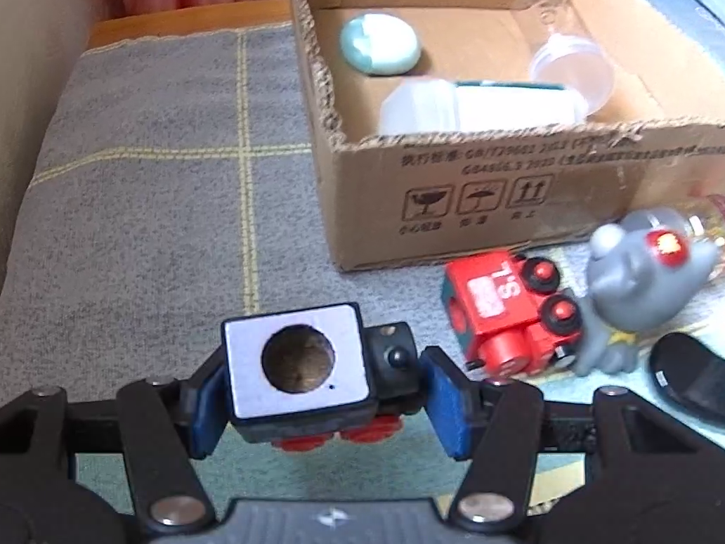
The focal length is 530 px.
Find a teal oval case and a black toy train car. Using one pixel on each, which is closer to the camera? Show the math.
Teal oval case: pixel (379, 42), depth ≈ 31.1 cm
Black toy train car: pixel (299, 367), depth ≈ 12.4 cm
Depths: 12.4 < 31.1
Answer: black toy train car
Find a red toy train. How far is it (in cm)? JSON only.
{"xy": [506, 314], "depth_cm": 20.0}
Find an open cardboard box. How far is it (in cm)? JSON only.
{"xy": [541, 175], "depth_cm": 21.1}
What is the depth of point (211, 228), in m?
0.259
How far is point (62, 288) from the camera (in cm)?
22.7
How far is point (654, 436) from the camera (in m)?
0.078
